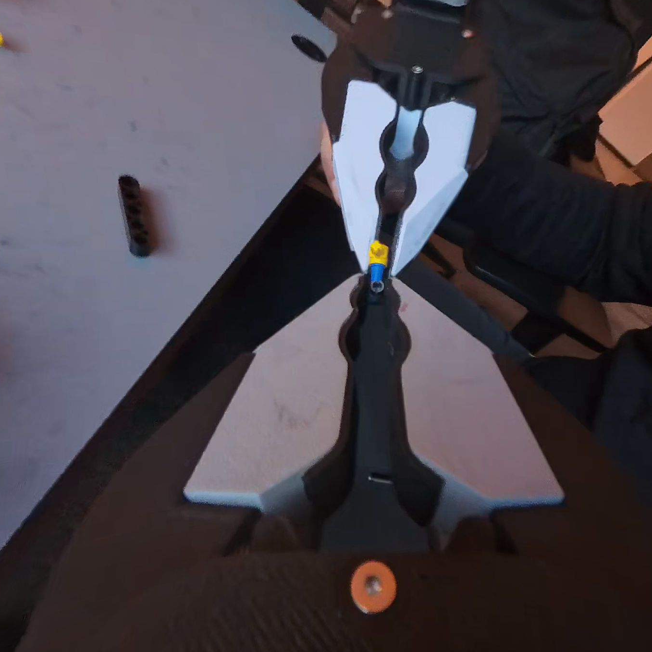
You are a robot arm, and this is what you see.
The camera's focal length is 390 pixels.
What depth does the camera see point 393,179 at?
approx. 23.5 cm
Has point 15,569 got more than 7 cm of space between it and the camera? Answer yes or no.
yes
How big is the depth gap between point 621,128 and point 555,299?
approx. 376.3 cm
